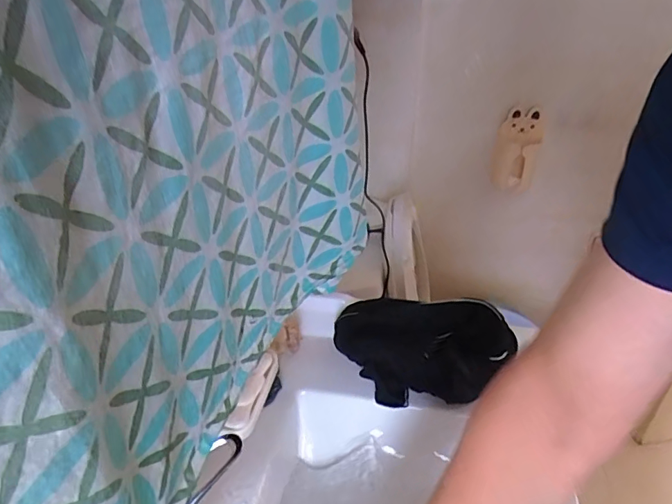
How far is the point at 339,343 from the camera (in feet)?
2.301

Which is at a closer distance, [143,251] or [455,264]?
[143,251]

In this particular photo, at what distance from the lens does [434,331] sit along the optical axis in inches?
26.93

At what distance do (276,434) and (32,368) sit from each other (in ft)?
1.747

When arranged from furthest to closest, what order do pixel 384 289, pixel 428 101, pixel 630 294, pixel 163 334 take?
pixel 428 101
pixel 384 289
pixel 630 294
pixel 163 334

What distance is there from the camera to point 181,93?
0.219 metres

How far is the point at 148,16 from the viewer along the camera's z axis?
7.56 inches

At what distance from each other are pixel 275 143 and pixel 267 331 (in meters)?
0.144

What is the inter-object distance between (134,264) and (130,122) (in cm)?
6.0

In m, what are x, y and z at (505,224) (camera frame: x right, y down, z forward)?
(0.549, -0.089, 1.522)

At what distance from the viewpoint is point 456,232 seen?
159.2 cm

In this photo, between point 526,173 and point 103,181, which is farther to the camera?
point 526,173

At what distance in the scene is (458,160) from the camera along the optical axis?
157.4 cm

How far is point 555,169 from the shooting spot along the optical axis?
4.936 feet

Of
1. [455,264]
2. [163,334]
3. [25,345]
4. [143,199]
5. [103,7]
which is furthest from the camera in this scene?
[455,264]

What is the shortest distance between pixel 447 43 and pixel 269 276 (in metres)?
1.331

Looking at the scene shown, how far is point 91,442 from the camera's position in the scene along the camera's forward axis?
0.180m

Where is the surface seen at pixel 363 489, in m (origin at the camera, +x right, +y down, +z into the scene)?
(0.037, 0.318, 0.628)

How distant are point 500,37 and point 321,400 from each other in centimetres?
130.3

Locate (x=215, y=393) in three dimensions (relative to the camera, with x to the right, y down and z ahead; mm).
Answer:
(-77, 91, 303)

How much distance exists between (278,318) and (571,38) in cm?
157.1

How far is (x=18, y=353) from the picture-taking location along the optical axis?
0.474 ft
